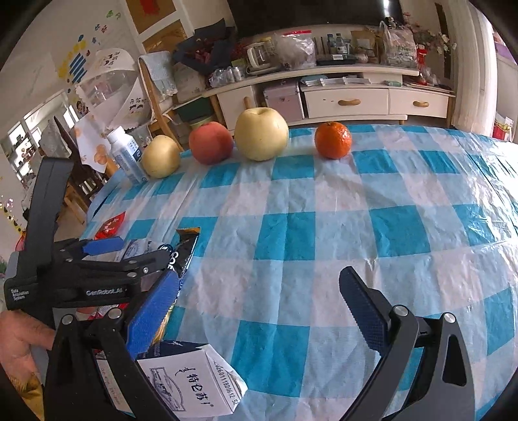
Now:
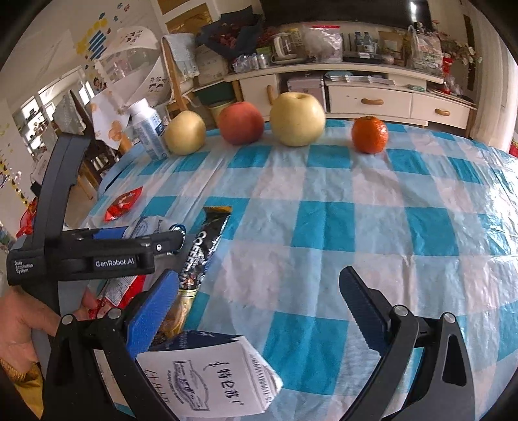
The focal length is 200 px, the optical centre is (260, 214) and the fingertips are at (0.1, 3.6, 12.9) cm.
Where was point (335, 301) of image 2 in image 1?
[296, 308]
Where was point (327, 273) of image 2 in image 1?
[287, 283]
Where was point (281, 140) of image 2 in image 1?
[247, 156]
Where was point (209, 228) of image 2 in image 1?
[181, 248]
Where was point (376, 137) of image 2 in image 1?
[338, 142]
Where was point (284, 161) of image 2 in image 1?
[250, 177]
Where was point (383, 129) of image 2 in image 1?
[344, 133]
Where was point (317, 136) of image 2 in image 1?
[281, 148]
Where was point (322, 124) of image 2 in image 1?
[285, 136]
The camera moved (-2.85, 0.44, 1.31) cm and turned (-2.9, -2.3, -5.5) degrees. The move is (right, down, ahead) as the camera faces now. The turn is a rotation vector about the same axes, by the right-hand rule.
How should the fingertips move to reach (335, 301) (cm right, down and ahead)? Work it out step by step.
Match in image 1: (296, 308)
Lens distortion: too large to triangulate
Depth ≈ 12.8 cm
Right of the camera ≈ 5.5 cm
Down from the camera ≈ 6.3 cm
Offset = (right, down, depth) − fingertips = (5.5, 6.3, 12.8) − (0.1, 3.6, 12.9) = (5.4, 2.7, -0.1) cm
If I closed now, would that point be between the fingertips? no
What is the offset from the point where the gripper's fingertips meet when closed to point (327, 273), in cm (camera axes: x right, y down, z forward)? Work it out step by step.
Match in image 1: (287, 283)
Lens distortion: too large to triangulate
Depth ≈ 14.5 cm
Right of the camera ≈ 5.2 cm
Down from the camera ≈ 4.6 cm
Offset = (right, down, depth) − fingertips = (5.2, 4.6, 14.5) − (0.1, 3.6, 12.9) = (5.1, 1.0, 1.6) cm
If I closed now, would that point be between the fingertips? no
